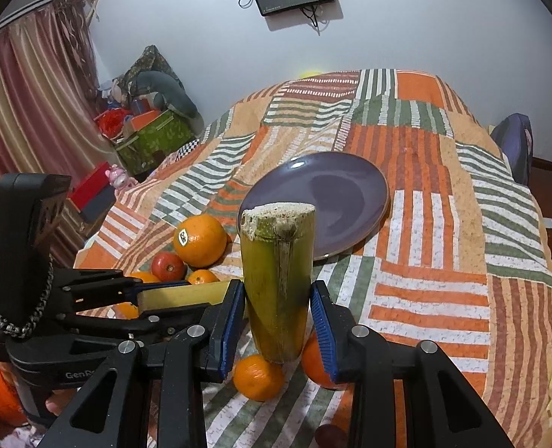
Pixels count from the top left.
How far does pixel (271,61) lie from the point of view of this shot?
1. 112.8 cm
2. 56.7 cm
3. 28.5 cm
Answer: 1.
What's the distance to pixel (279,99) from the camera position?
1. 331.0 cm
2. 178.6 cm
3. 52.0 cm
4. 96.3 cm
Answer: 3.
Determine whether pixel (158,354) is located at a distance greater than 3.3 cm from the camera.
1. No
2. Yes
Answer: 2.
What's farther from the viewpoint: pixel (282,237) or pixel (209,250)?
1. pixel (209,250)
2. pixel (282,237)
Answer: 1.
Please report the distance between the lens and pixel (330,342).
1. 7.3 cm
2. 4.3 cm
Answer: 1.
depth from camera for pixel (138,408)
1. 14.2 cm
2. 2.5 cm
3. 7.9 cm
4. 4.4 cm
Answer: 4.
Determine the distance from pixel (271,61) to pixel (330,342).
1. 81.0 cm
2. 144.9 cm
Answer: 2.
